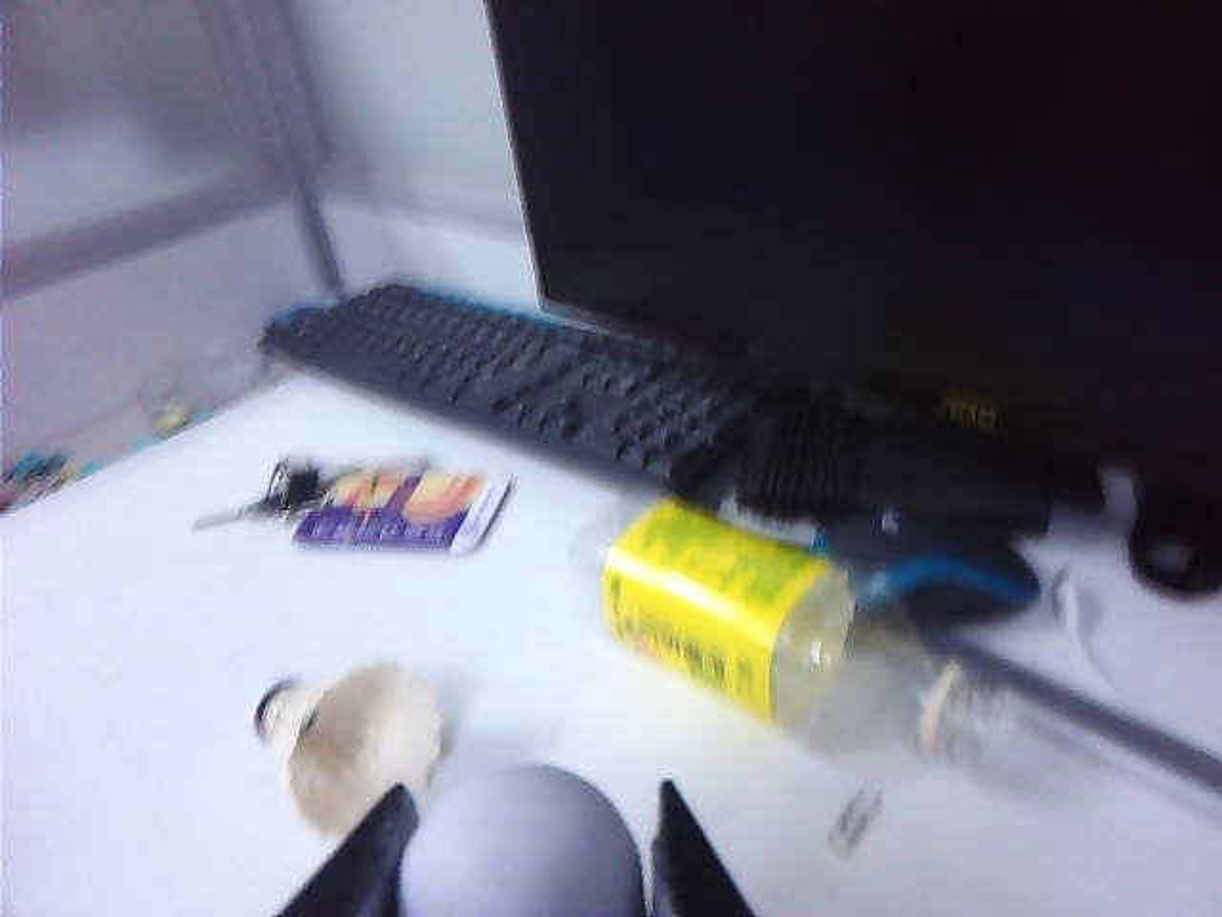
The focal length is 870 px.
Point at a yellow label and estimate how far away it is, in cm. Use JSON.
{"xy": [701, 593], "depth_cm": 33.3}
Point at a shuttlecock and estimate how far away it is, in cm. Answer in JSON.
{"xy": [354, 736], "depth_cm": 33.8}
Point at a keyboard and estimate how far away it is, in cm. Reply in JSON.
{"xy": [638, 409], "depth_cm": 51.6}
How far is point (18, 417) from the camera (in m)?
0.736
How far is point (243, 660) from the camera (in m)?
0.420
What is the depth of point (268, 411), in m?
0.642
